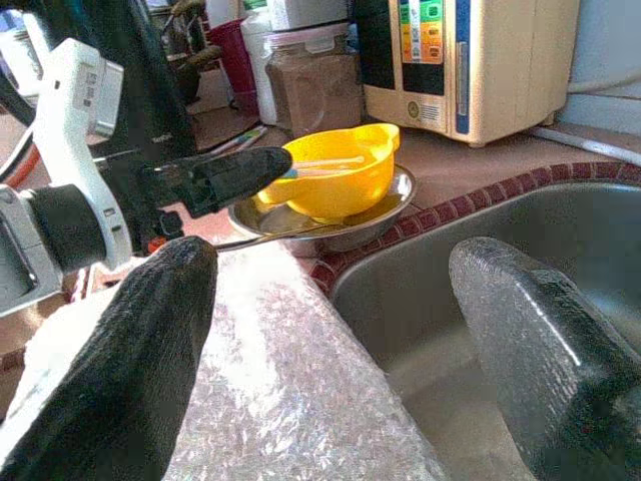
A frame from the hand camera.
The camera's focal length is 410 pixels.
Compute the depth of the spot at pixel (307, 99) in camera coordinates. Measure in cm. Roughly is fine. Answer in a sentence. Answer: From the viewpoint of this photo, the spot at pixel (307, 99) is 53 cm away.
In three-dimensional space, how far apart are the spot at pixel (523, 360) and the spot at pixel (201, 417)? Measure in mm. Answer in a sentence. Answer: The estimated distance from the spot at pixel (201, 417) to the spot at pixel (523, 360) is 144 mm.
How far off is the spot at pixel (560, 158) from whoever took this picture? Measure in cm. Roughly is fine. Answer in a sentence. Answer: From the viewpoint of this photo, the spot at pixel (560, 158) is 40 cm away.
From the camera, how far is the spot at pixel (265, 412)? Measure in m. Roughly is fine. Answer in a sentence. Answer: Looking through the camera, the spot at pixel (265, 412) is about 0.17 m away.
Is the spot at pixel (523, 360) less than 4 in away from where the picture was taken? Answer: Yes.
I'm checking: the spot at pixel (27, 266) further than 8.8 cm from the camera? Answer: Yes.
